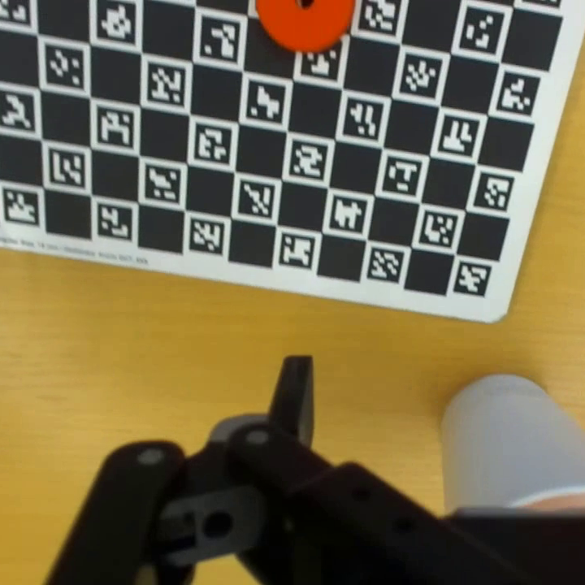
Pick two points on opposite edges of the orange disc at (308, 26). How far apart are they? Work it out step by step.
Physical span: about 3.2 cm
Endpoints: (263, 26), (348, 26)
Span in pixels = 348 - 263 = 85 px
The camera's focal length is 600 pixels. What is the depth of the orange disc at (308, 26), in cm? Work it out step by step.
Distance = focal length * physical span / span in pixels = 600 * 3.2 / 85 = 22.6 cm
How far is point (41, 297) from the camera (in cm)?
28.0
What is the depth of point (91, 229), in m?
0.263
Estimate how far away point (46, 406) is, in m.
0.298
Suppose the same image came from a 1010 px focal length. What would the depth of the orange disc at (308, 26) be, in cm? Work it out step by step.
Distance = focal length * physical span / span in pixels = 1010 * 3.2 / 85 = 38.0 cm
